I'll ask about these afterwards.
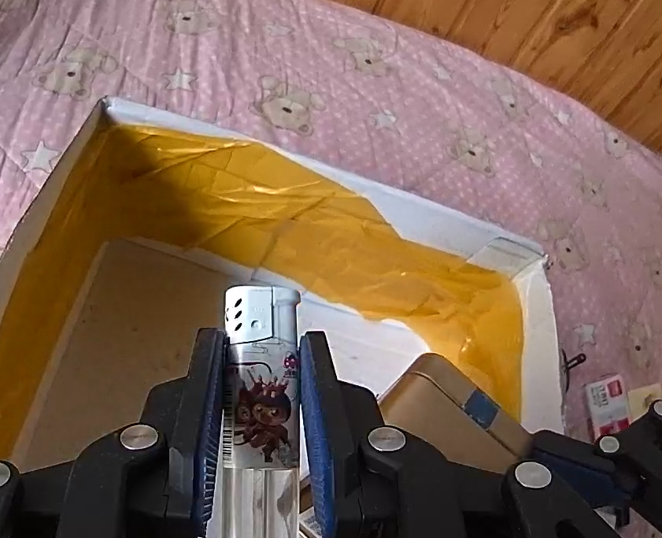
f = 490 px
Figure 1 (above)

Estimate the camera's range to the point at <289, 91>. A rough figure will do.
39 centimeters
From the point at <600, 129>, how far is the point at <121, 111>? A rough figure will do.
58 centimeters
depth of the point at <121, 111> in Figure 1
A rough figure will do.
18 centimeters
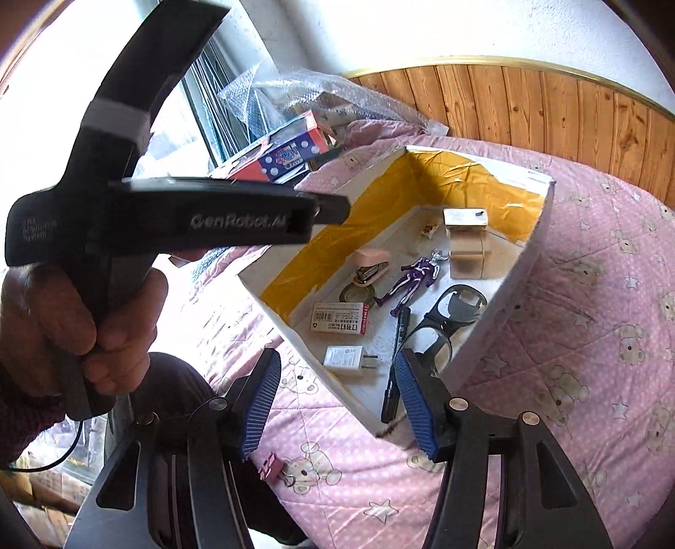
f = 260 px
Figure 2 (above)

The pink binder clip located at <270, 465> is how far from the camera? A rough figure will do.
22 centimeters
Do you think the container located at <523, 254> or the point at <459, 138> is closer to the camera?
the container located at <523, 254>
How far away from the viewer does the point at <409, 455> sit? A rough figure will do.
20 centimeters
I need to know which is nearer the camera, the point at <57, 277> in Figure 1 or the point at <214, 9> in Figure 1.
the point at <57, 277> in Figure 1
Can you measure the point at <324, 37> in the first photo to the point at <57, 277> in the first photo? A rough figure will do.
36 centimeters
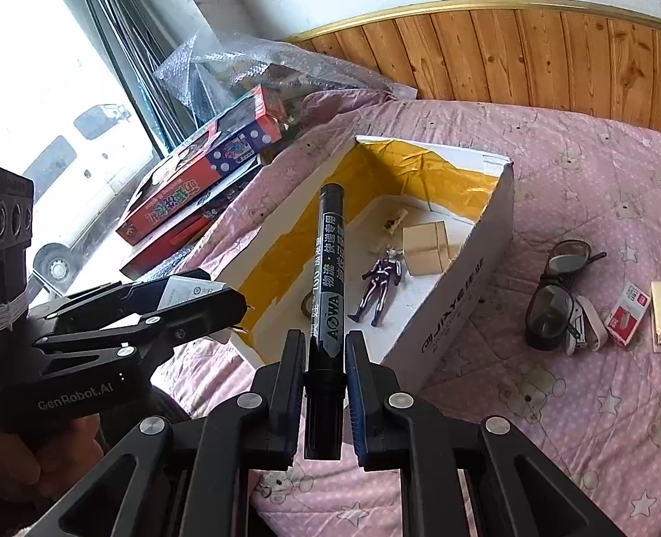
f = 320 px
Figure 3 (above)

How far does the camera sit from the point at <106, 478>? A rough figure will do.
5 centimeters
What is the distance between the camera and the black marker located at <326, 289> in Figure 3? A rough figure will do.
13 centimeters
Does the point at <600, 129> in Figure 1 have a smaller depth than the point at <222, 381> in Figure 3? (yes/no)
no
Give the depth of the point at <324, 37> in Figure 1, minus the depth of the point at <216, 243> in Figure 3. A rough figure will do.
-15 centimeters
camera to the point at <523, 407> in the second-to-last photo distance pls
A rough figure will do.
18 centimeters
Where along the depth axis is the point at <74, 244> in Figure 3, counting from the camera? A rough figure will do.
356 centimeters
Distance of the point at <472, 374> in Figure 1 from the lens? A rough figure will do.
26 centimeters
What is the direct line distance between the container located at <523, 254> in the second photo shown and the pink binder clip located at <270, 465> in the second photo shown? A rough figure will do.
31 centimeters
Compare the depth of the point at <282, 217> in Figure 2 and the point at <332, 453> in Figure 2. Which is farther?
the point at <332, 453> in Figure 2
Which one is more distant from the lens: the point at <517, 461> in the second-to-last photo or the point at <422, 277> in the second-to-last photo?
the point at <422, 277> in the second-to-last photo
